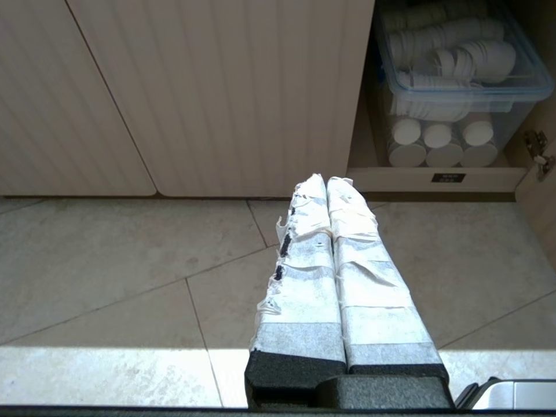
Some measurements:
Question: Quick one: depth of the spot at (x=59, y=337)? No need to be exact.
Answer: The spot at (x=59, y=337) is at a depth of 0.76m.

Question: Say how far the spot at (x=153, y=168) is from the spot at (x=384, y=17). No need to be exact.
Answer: The spot at (x=384, y=17) lies at a distance from the spot at (x=153, y=168) of about 0.61m.

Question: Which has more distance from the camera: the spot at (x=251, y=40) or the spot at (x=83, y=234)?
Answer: In this photo, of the spot at (x=83, y=234) and the spot at (x=251, y=40), the more distant one is the spot at (x=83, y=234).

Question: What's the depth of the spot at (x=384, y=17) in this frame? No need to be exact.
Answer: Seen from the camera, the spot at (x=384, y=17) lies at a depth of 0.84m.

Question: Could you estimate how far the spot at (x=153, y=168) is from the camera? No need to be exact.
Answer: The spot at (x=153, y=168) lies at roughly 0.81m from the camera.

